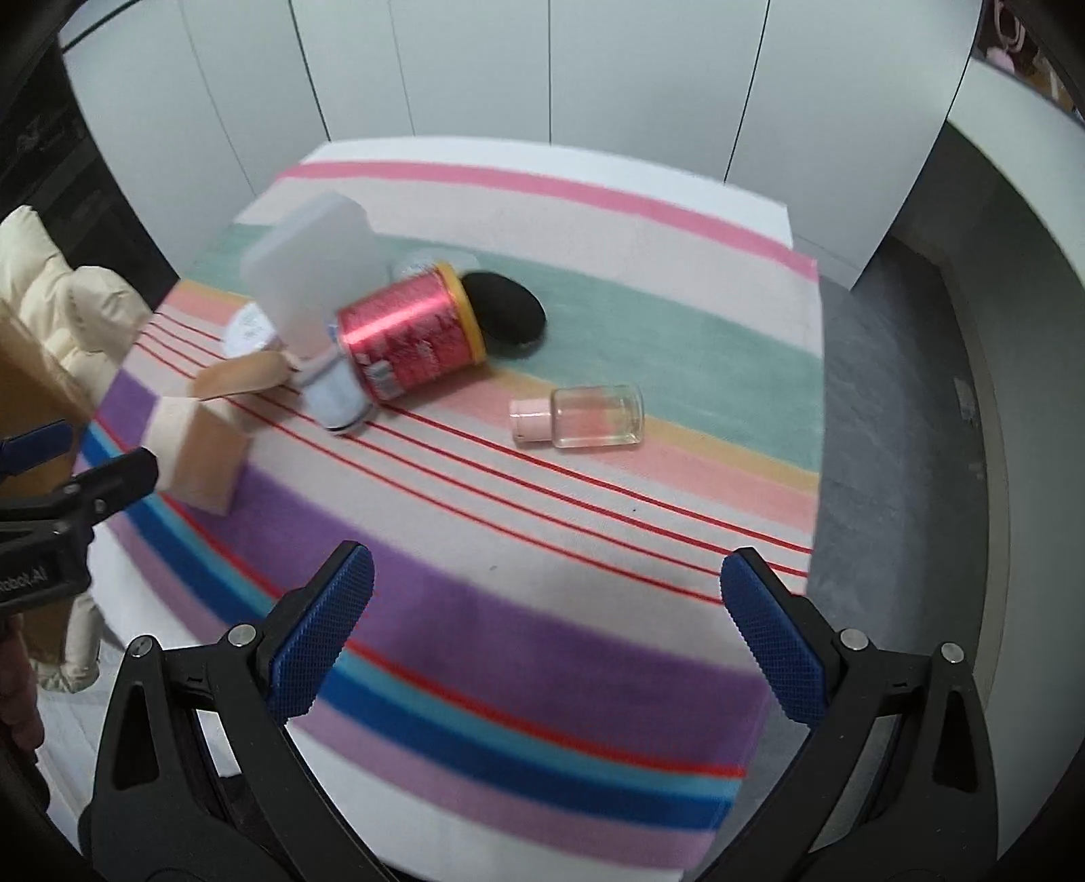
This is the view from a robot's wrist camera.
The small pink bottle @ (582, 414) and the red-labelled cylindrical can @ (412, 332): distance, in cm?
8.7 centimetres
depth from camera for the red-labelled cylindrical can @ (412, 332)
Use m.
0.178 metres
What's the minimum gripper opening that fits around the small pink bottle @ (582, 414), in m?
0.028 metres
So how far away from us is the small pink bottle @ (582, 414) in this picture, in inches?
7.7 inches
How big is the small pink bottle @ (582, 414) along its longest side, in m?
0.065 metres
